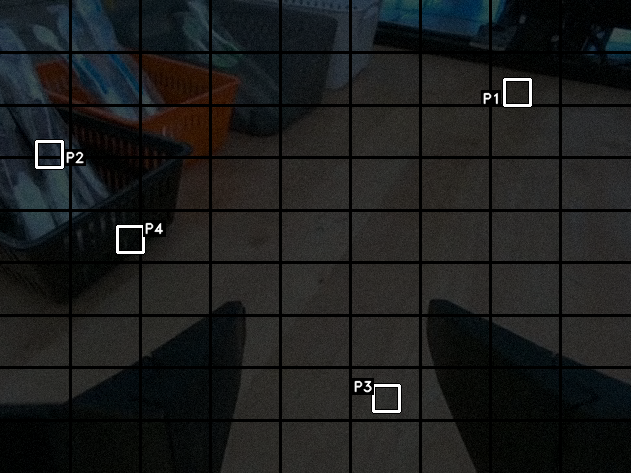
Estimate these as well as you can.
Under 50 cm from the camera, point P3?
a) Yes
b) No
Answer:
a
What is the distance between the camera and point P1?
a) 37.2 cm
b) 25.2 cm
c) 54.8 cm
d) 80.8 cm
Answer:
c
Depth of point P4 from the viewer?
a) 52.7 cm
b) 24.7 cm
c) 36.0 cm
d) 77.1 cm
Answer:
b
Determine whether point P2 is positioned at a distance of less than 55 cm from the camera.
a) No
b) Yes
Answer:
b
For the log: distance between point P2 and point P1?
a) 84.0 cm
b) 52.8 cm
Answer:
b
